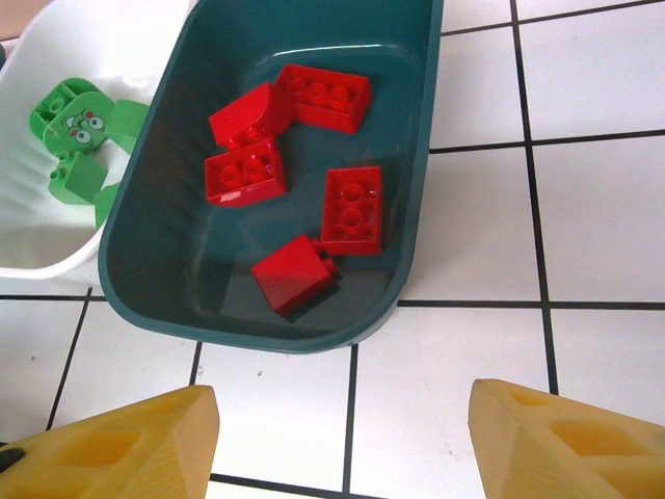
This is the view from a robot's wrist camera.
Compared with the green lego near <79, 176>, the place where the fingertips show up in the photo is lower.
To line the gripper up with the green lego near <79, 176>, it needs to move 19.4 centimetres left.
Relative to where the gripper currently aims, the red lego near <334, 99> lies 0.2 centimetres left and 4.3 centimetres up.
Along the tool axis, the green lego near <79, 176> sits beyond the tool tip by 23.3 centimetres.
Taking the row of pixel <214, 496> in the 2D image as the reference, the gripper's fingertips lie above it.
